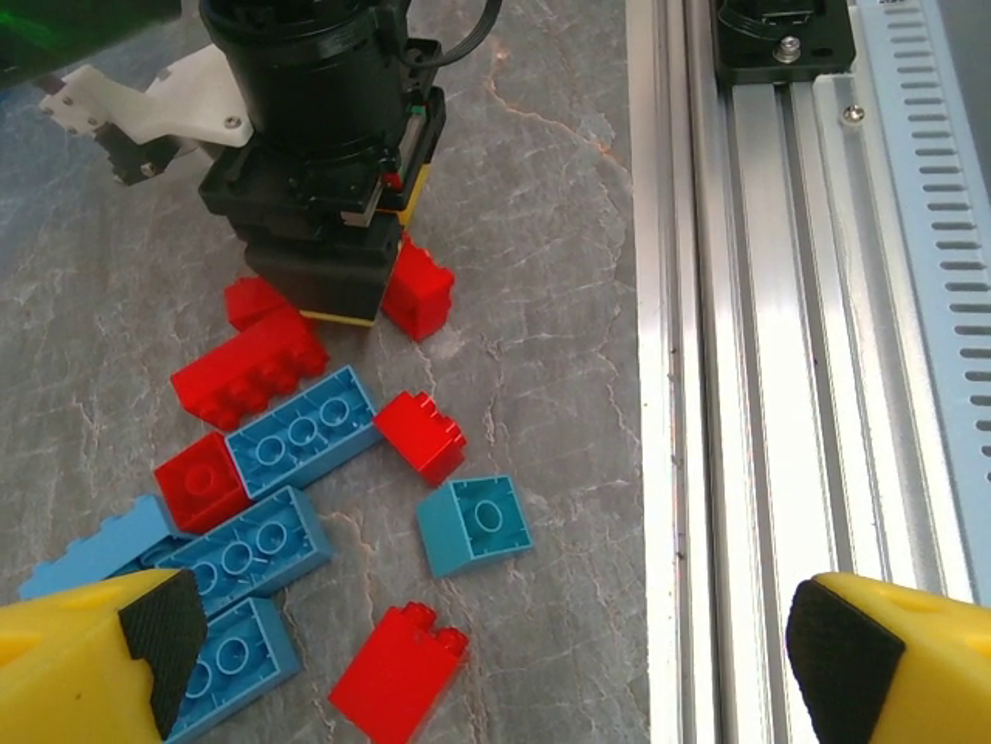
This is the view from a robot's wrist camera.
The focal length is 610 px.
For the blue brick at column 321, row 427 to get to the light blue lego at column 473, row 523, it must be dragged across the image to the right.
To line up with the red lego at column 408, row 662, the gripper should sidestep left.
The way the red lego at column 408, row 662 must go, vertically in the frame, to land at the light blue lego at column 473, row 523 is up.
